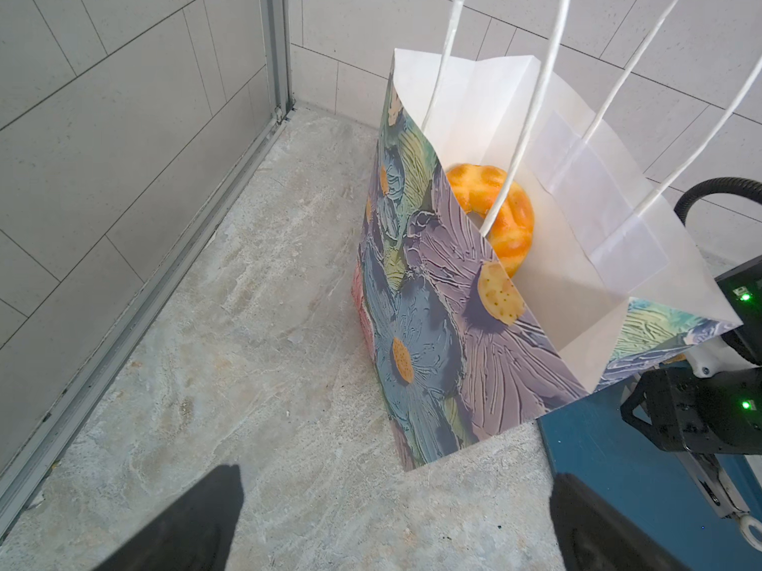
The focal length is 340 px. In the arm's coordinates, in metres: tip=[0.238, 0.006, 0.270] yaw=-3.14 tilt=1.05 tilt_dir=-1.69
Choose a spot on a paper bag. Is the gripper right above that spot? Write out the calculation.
Paper bag: pixel (425, 252)
Going straight down, the gripper lands at: (332, 509)
Error right in the image ≈ 0.028 m
Error up in the image ≈ 0.116 m
Image right, in the arm's axes = (cos(yaw), sin(yaw)) = (cos(-3.14), sin(-3.14)) = (-1.000, -0.002)
Image up, in the arm's axes = (-sin(yaw), cos(yaw)) = (0.002, -1.000)
Move = error right × image right + error up × image up = 0.028 × (-1.000, -0.002) + 0.116 × (0.002, -1.000) = (-0.028, -0.116) m
Goal = tip + move = (0.238, 0.006) + (-0.028, -0.116) = (0.210, -0.110) m
Distance to move = √((-0.028)² + (-0.116)²) = 0.119 m
Lined up (within 0.02 m)? 0.119 ≥ 0.02, so no
